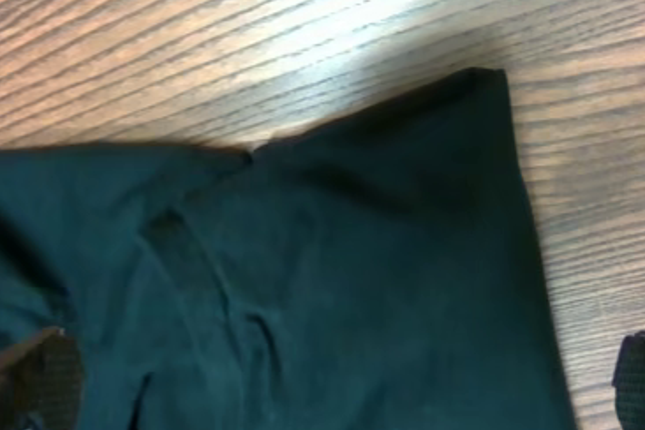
### from the fingertips, is the dark cloth at (291, 286) under 8 centimeters away
No

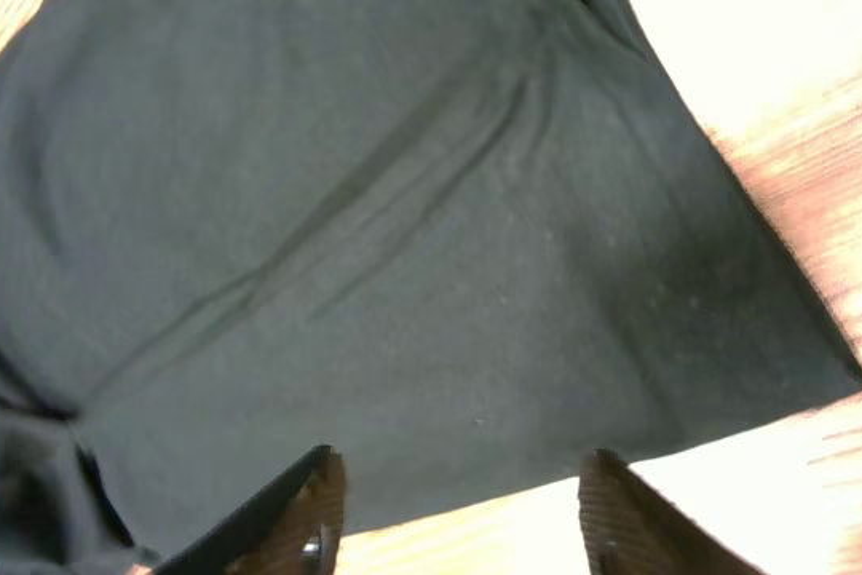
### from the fingertips, is the dark cloth at (363, 226) under 8 centimeters away
No

